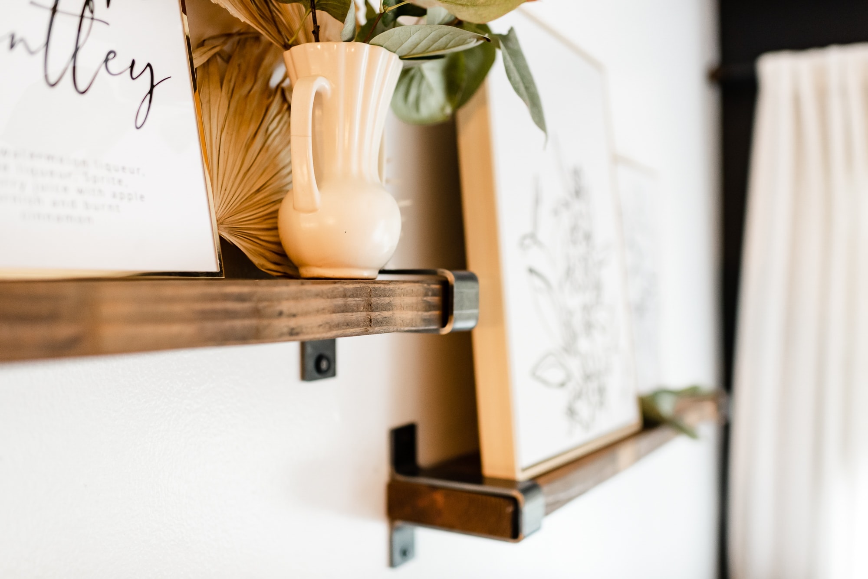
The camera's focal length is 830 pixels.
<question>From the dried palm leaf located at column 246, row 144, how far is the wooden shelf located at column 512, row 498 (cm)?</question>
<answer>46.1 centimetres</answer>
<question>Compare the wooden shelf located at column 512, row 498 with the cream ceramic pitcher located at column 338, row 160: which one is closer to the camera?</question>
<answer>the cream ceramic pitcher</answer>
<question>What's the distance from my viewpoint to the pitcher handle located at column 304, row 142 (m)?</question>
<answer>0.659 metres</answer>
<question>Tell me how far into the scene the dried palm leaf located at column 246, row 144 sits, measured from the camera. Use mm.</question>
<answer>733 millimetres</answer>
